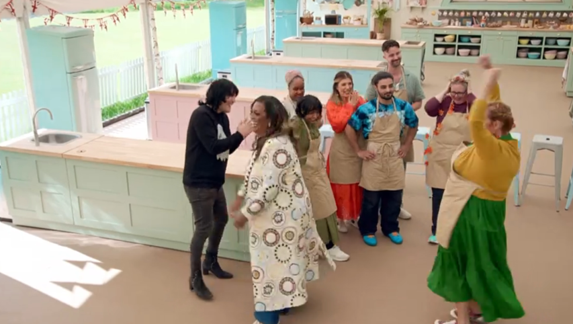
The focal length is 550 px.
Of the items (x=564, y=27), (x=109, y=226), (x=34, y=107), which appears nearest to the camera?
(x=109, y=226)

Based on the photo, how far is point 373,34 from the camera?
49.8 feet

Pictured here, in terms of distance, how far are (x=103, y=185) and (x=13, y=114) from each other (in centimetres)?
331

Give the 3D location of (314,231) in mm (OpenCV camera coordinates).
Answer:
(176, 432, 3437)

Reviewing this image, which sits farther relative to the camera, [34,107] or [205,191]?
[34,107]

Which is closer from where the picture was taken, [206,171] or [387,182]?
[206,171]

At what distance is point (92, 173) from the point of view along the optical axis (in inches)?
183

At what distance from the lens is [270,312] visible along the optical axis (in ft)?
11.1

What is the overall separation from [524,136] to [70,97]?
601cm

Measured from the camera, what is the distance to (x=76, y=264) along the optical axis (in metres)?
4.39

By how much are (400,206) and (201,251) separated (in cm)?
180

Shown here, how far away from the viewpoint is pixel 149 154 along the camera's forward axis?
464cm

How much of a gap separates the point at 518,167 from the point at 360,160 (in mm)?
1660

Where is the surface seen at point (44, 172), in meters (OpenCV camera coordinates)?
(-2.08, 0.09, 4.81)

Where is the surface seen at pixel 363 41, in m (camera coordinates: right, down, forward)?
(1.52, -2.39, 11.01)

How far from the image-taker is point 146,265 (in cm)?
435

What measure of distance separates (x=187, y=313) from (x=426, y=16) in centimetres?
1332

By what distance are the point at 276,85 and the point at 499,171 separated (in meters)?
6.10

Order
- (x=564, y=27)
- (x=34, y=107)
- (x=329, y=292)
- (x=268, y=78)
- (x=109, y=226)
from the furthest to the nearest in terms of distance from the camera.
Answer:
(x=564, y=27) > (x=268, y=78) > (x=34, y=107) > (x=109, y=226) > (x=329, y=292)

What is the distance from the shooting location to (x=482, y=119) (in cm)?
284

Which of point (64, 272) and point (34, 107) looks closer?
point (64, 272)

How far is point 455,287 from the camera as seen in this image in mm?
3266

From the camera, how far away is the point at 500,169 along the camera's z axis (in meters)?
2.98
